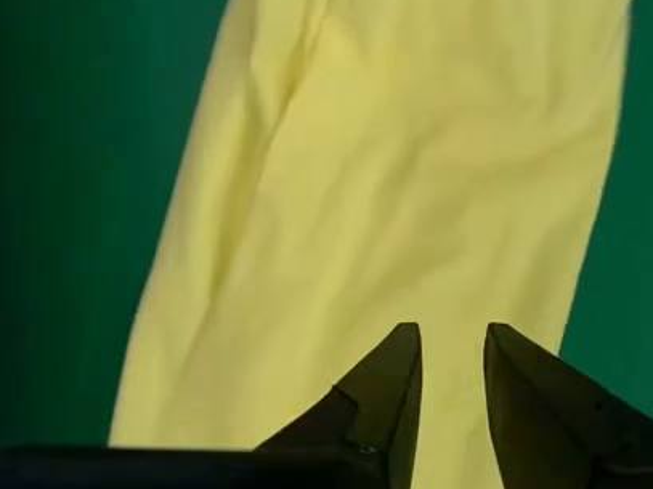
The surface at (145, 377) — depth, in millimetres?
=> ~257 millimetres.
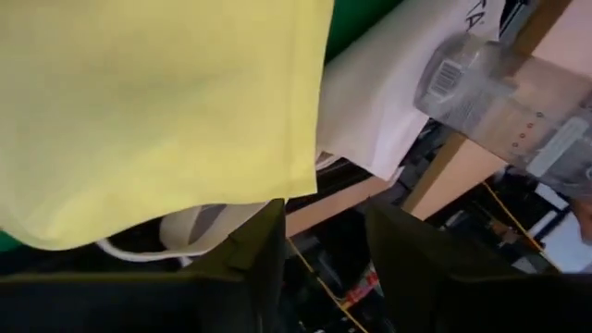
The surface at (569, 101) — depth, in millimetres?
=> ~208 millimetres.
